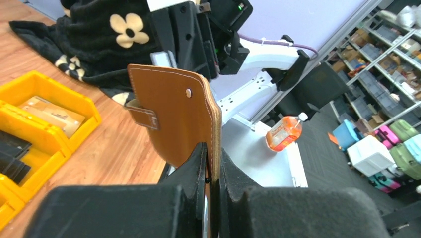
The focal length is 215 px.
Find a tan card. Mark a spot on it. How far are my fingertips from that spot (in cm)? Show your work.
Where the fingertips would meet: at (213, 148), depth ≈ 14.9 cm
Tan card: at (51, 115), depth ≈ 50.1 cm
Forward = object depth - fingertip depth = 50.1 - 14.9 = 35.2 cm
Right of the fingertips ≈ -38.3 cm
Down from the fingertips ≈ -3.1 cm
Straight-line distance = √(forward² + right² + down²) = √(35.2² + (-38.3)² + (-3.1)²) = 52.1 cm
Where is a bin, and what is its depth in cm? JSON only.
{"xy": [75, 96], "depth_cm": 51.0}
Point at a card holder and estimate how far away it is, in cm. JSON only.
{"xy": [176, 112], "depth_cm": 17.1}
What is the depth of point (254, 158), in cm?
84.6
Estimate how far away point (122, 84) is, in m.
0.673
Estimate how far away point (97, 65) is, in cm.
63.0
